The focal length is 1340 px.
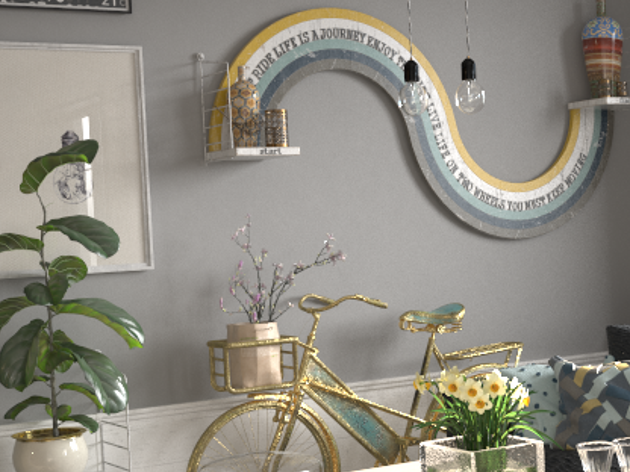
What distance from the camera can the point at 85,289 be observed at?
481 centimetres

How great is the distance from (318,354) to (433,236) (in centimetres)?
71

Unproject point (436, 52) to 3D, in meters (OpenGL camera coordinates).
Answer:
(0.51, 0.76, -5.54)

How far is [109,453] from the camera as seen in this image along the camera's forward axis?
4834mm

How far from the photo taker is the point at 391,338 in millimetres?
5405

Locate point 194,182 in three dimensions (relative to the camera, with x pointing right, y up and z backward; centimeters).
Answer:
(-44, 20, -502)

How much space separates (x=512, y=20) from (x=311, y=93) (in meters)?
1.05

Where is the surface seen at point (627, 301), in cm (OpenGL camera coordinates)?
(143, -30, -601)

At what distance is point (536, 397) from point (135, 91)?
71.1 inches

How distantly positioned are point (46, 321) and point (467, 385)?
213 centimetres

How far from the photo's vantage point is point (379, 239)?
539 centimetres

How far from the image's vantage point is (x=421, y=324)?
548 cm

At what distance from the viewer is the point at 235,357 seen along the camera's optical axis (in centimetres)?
486

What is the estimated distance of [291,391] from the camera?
16.3 feet

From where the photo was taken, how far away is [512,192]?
5.66 meters

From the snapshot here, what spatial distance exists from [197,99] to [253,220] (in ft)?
1.63

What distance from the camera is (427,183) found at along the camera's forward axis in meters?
5.47

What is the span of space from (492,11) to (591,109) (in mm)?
645

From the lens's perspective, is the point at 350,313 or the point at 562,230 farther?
the point at 562,230
